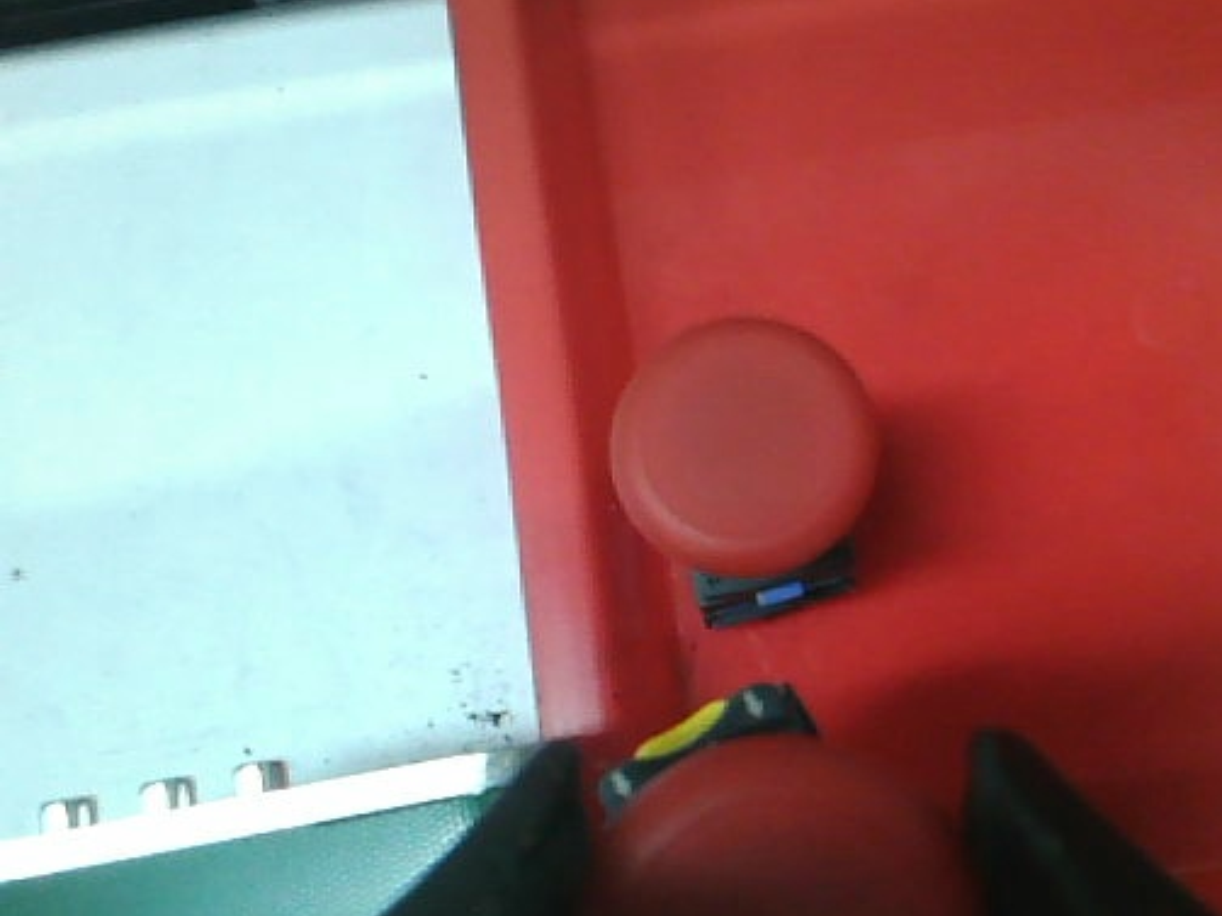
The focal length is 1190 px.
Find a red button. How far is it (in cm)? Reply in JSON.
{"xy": [747, 436], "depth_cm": 16.6}
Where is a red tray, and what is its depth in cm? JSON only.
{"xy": [1169, 241], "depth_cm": 25.3}
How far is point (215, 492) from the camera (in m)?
0.244
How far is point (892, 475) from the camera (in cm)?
24.2
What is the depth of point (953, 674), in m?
0.233
